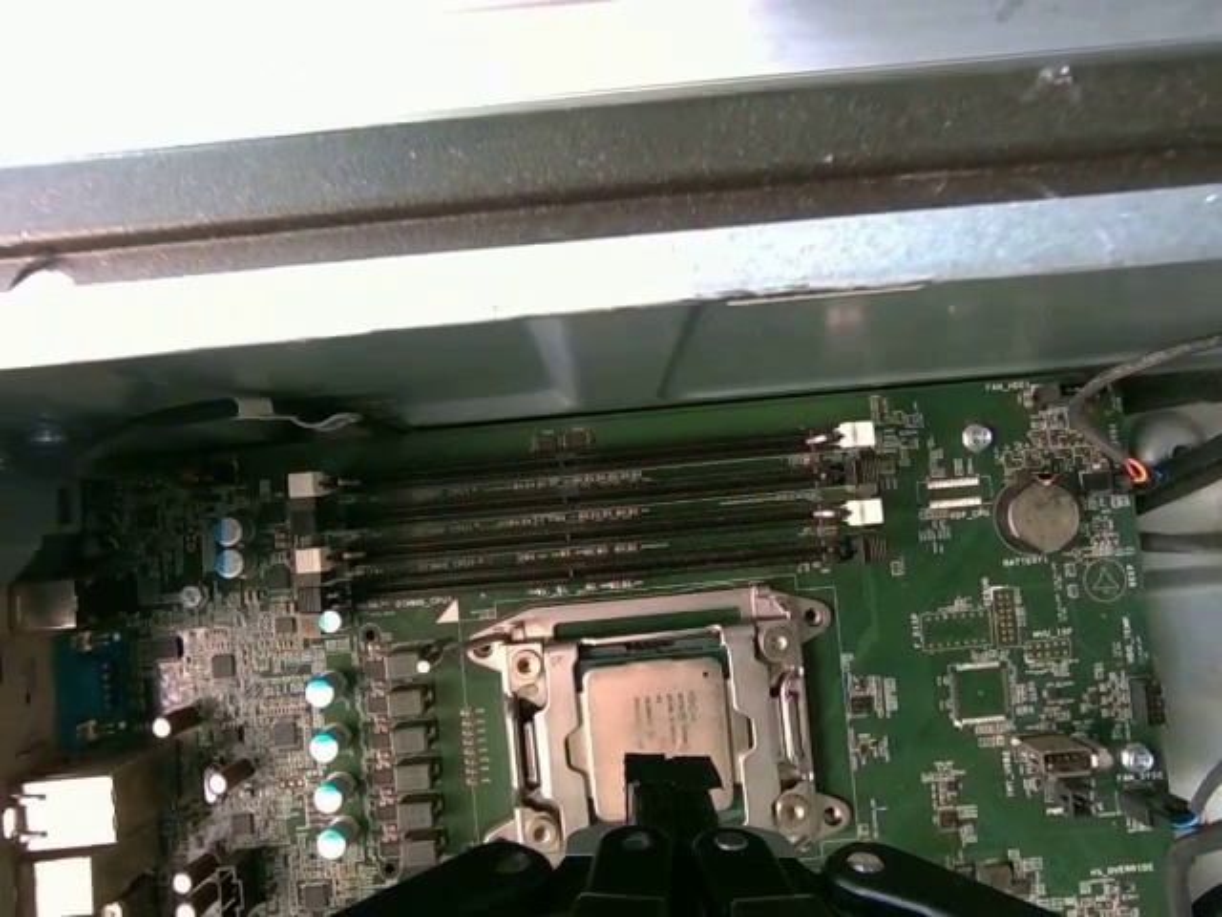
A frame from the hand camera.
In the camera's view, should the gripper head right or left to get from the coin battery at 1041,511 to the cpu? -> left
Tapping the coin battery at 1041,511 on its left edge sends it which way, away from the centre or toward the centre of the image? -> away from the centre
